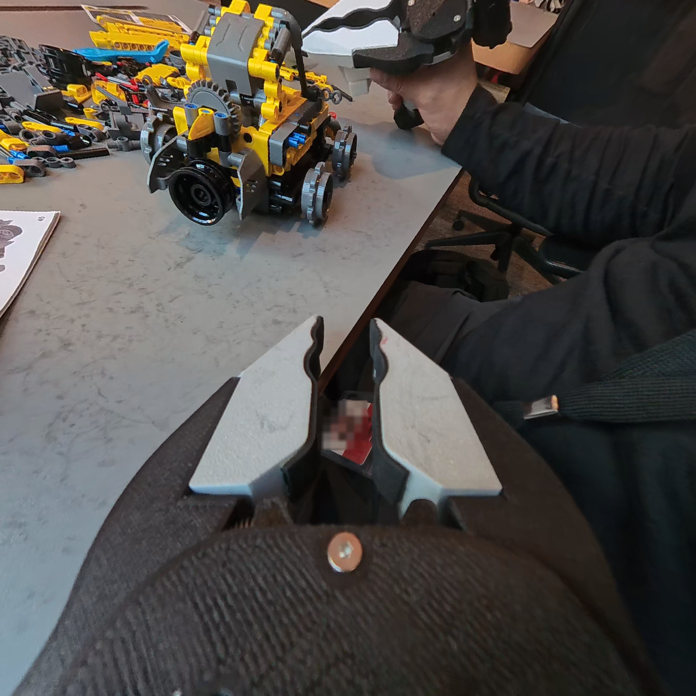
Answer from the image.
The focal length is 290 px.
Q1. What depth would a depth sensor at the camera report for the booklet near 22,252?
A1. 15.7 cm

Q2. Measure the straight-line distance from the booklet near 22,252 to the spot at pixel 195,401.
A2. 13.4 cm

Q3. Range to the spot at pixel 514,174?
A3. 32.1 cm

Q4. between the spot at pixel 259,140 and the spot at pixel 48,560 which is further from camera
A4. the spot at pixel 259,140

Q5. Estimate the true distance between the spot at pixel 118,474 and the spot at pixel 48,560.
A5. 2.8 cm

